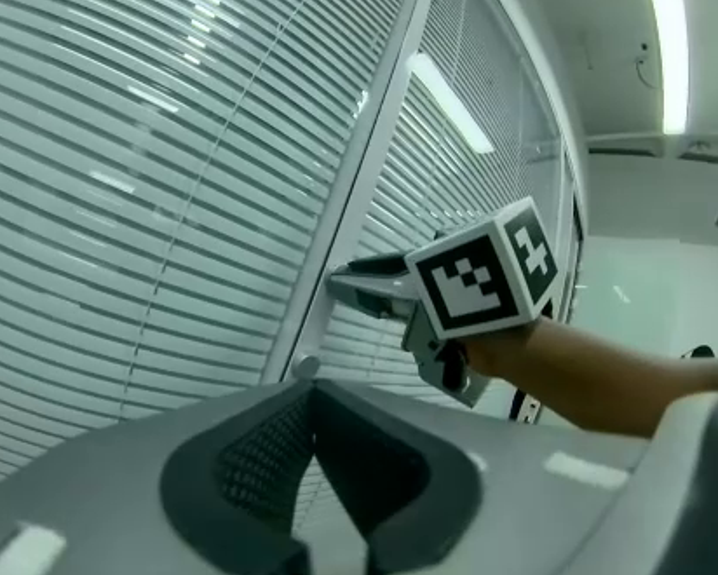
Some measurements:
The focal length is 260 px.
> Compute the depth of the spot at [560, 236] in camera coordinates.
49.2 in
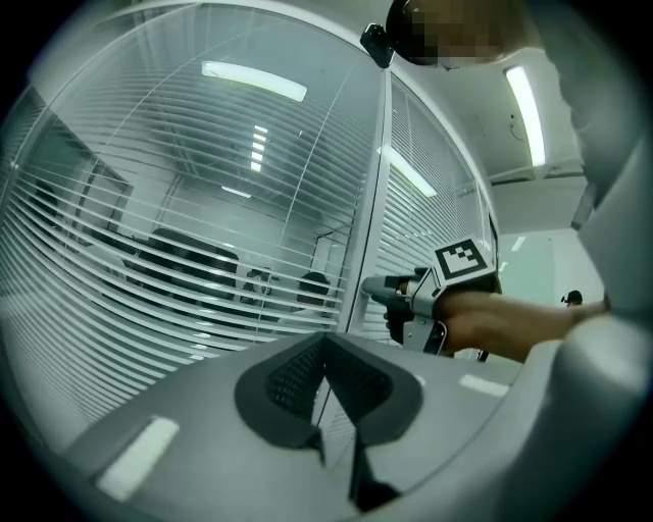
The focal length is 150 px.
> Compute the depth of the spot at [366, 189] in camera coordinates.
13.5 in
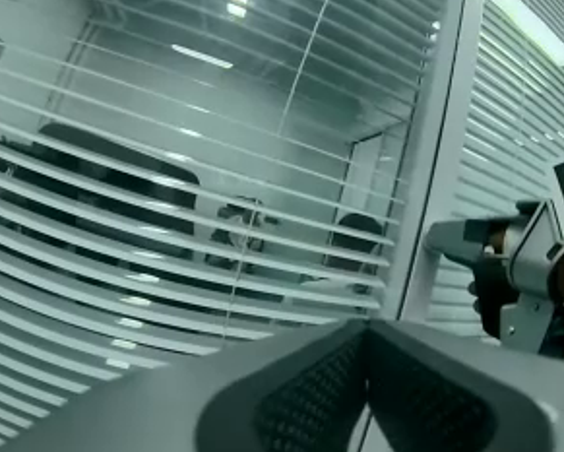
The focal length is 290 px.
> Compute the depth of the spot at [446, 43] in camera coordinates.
10.7 in
